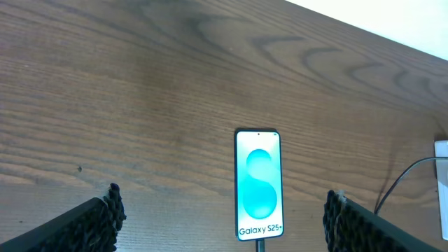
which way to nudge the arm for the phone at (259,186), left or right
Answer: The answer is right.
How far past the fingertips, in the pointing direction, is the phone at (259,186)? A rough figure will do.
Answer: Approximately 19 centimeters.
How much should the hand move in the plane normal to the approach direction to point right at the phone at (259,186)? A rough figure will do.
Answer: Move the gripper 5 centimeters right and 16 centimeters down.
